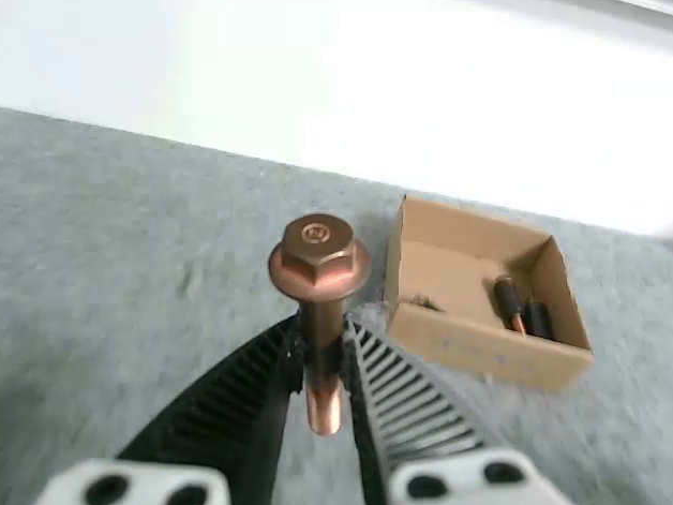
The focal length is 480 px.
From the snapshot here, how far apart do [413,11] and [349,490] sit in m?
0.396

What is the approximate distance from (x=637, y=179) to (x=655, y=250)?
0.085 meters

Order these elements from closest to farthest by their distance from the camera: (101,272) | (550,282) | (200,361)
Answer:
(200,361)
(101,272)
(550,282)

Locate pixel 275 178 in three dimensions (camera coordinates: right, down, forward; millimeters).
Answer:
(-66, -80, 523)

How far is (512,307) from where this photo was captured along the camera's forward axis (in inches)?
16.79

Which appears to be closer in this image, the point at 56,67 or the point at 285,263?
the point at 285,263

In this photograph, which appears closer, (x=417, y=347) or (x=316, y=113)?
(x=417, y=347)

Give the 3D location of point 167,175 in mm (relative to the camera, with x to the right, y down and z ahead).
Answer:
(-171, -78, 491)

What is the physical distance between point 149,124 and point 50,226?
174 millimetres

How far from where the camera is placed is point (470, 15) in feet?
1.448

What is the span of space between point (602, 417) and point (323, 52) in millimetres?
397

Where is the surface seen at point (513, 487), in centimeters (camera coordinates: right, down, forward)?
(2.6, 3.4, 7.1)

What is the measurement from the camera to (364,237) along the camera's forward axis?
476 millimetres

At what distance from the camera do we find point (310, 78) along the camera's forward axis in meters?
0.487

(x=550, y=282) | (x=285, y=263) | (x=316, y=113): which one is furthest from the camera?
(x=316, y=113)

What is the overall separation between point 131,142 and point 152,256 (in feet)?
0.605

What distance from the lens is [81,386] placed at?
1.004ft

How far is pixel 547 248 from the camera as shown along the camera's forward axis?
47.1 centimetres

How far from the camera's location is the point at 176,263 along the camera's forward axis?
1.319ft

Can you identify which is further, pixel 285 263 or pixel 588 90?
pixel 588 90

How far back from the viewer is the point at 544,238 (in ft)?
1.525

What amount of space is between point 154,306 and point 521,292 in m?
0.321

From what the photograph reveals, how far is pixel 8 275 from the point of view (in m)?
0.359
